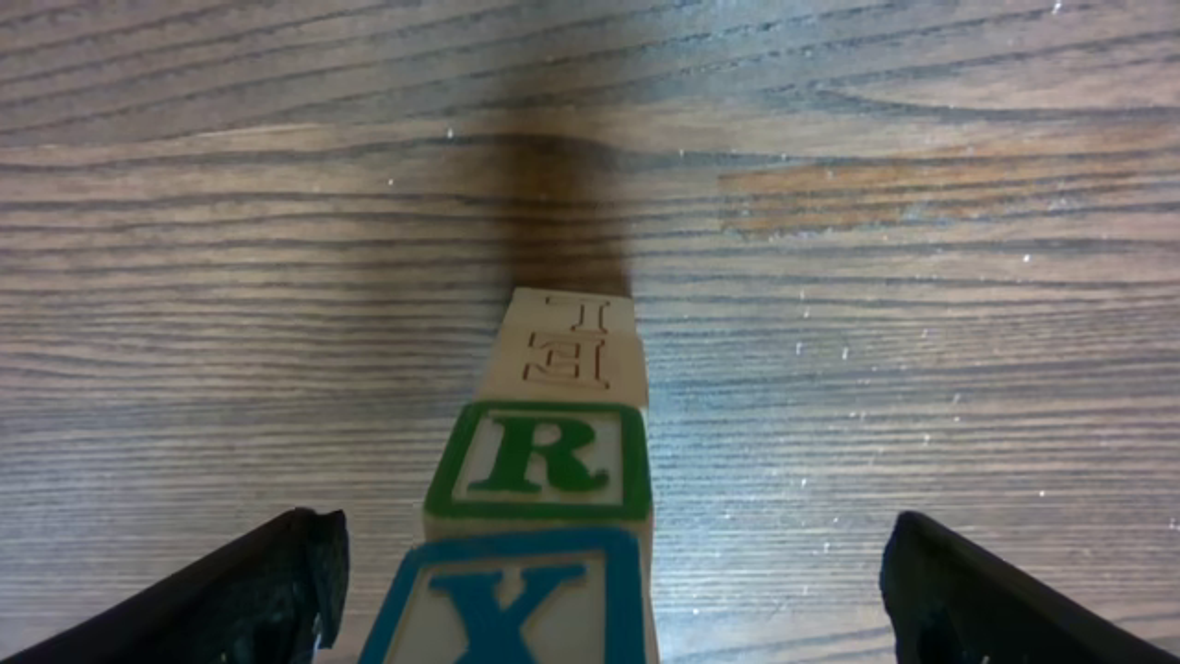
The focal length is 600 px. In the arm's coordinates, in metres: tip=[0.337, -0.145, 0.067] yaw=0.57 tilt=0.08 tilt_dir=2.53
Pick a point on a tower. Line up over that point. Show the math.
Tower: at (550, 484)
Where the gripper would land: (597, 355)
Error right in the picture ≈ -0.004 m
Error up in the picture ≈ 0.017 m, ignoring height (the point only appears below the landing spot because of the viewpoint)
Picture right, in the arm's axes = (cos(yaw), sin(yaw)) = (cos(0.57), sin(0.57)) = (0.842, 0.540)
Picture up, in the arm's axes = (-sin(yaw), cos(yaw)) = (-0.540, 0.842)
Move = error right · picture right + error up · picture up = -0.004 · (0.842, 0.540) + 0.017 · (-0.540, 0.842) = (-0.013, 0.012) m
New position = tip + move = (0.337, -0.145) + (-0.013, 0.012) = (0.324, -0.133) m
Length of the move = √((-0.013)² + 0.012²) = 0.018 m
Already lined up (within 0.02 m)? 0.018 < 0.02, so yes
